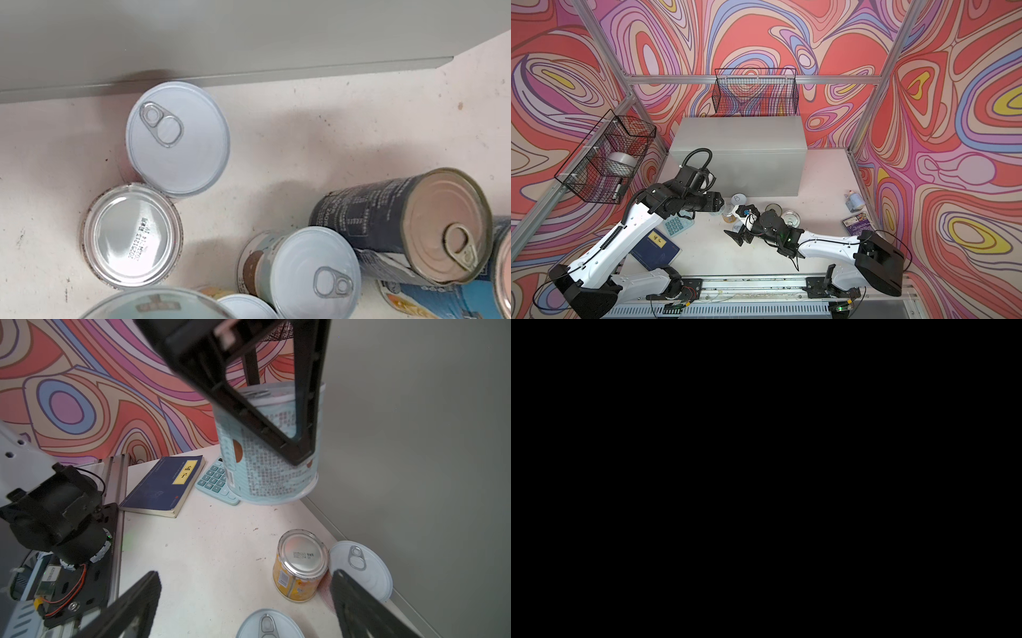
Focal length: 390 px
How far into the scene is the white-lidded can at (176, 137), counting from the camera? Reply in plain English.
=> As far as I can tell, the white-lidded can at (176, 137) is 270 mm from the camera.
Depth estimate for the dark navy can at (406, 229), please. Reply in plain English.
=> The dark navy can at (406, 229) appears at a camera distance of 280 mm.
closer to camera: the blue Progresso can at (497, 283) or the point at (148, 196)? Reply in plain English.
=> Comparing how far the blue Progresso can at (497, 283) and the point at (148, 196) are from the camera, the nearer is the point at (148, 196).
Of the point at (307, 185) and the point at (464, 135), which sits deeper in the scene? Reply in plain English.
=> Between the point at (464, 135) and the point at (307, 185), the one that lies farther from the camera is the point at (464, 135).
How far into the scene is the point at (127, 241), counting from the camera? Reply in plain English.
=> The distance between the camera and the point at (127, 241) comes out to 230 mm.
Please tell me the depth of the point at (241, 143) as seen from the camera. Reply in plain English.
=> The point at (241, 143) lies at roughly 357 mm from the camera.
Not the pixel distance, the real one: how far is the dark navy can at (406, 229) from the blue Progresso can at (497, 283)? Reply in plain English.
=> The direct distance between the dark navy can at (406, 229) and the blue Progresso can at (497, 283) works out to 77 mm.
